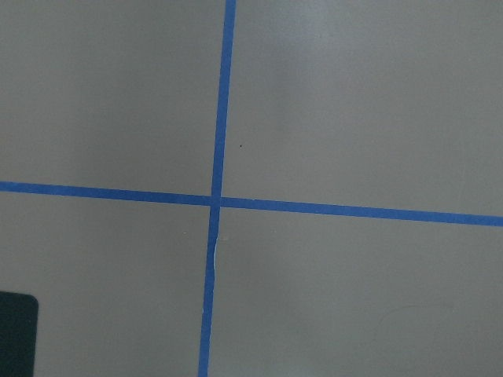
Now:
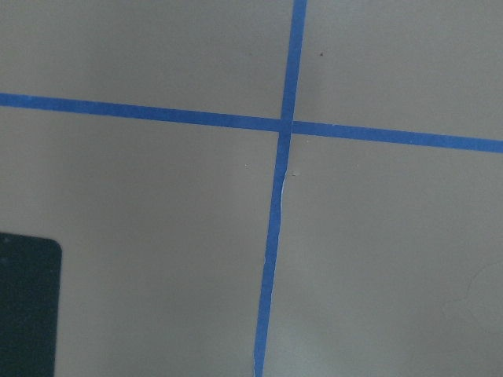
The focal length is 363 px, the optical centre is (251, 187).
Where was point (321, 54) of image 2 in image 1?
[241, 146]
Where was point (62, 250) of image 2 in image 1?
[39, 304]
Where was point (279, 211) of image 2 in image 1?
[213, 269]
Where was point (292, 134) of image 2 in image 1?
[221, 207]
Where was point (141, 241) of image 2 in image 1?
[102, 295]
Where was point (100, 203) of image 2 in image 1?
[69, 265]
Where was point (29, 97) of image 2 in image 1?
[15, 184]
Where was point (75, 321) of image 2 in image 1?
[48, 363]
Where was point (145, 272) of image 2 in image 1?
[105, 321]
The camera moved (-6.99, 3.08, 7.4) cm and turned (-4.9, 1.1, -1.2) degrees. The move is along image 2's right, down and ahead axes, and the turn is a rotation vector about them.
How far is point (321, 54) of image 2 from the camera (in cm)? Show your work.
Match in image 1: (241, 146)
Lens distortion: small
Without the rotation = (241, 146) rotated by (4.9, -1.1, 1.2) degrees = (235, 114)
Shift in x = 235 − 321 = -86 px
Pixels from centre = 235 − 251 = -16 px
Depth = (focal length × move right − pixels from centre × move ahead) / shift = (363 × (-6.99) − (-16) × 7.4) / (-86) = (-2537.37 − (-118.4)) / (-86) = -2418.97 / (-86) = 28.1 cm
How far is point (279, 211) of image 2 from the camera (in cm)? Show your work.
Match in image 1: (213, 269)
Lens distortion: small
Without the rotation = (213, 269) rotated by (4.9, -1.1, 1.2) degrees = (205, 236)
Shift in x = 205 − 279 = -74 px
Pixels from centre = 205 − 251 = -46 px
Depth = (focal length × move right − pixels from centre × move ahead) / shift = (363 × (-6.99) − (-46) × 7.4) / (-74) = (-2537.37 − (-340.4)) / (-74) = -2196.97 / (-74) = 29.7 cm
